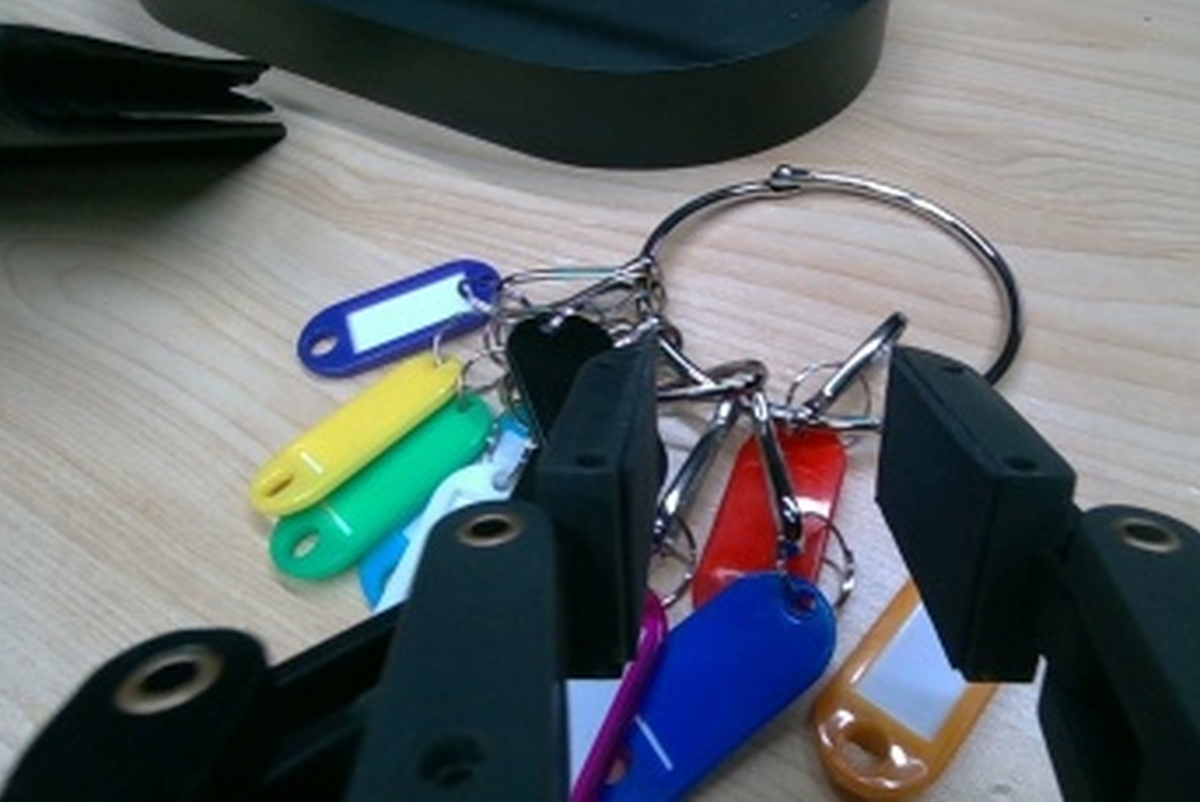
the yellow tag at (372,422) major axis length ... 1.8in.
line length the blue tag at (750,653) to the yellow tag at (372,422) ... 3.4in.
